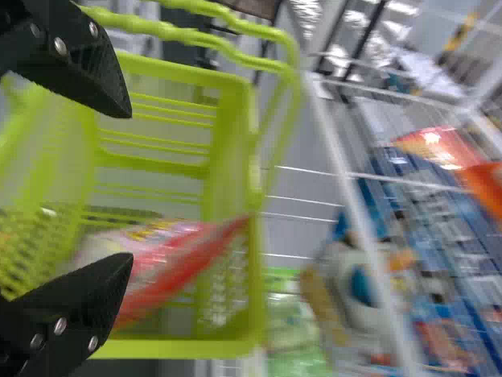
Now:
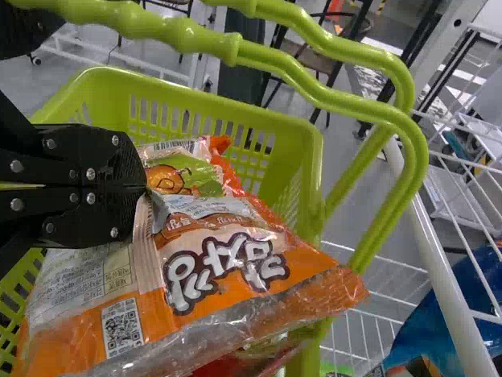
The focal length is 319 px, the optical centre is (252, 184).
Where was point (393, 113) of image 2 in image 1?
[290, 61]
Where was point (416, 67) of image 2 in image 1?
[321, 21]
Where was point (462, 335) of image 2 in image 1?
[346, 185]
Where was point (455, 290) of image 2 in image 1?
[344, 163]
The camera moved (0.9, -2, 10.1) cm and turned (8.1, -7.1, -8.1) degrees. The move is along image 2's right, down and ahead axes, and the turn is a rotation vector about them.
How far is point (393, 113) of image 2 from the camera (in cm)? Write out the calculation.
In image 1: (290, 61)
Lens distortion: small
Corrected for the turn = (290, 61) rotated by (-8.1, 7.1, 8.1) degrees = (342, 117)
Parallax in x = 342 - 393 = -51 px
Pixels from centre = 342 - 252 = 90 px
Depth = (focal length · move right - pixels from centre · move ahead) / parallax = (319 · 0.9 - 90 · 10.1) / (-51) = (287.1 - 909) / (-51) = -621.9 / (-51) = 12.2 cm
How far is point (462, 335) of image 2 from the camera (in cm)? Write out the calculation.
In image 1: (346, 185)
Lens distortion: small
Corrected for the turn = (346, 185) rotated by (-8.1, 7.1, 8.1) degrees = (388, 248)
Parallax in y = 248 - 335 = -87 px
Pixels from centre = 248 - 184 = 64 px
Depth = (focal length · move down - pixels from centre · move ahead) / parallax = (319 · (-2) - 64 · 10.1) / (-87) = (-638 - 646.4) / (-87) = -1284.4 / (-87) = 14.8 cm
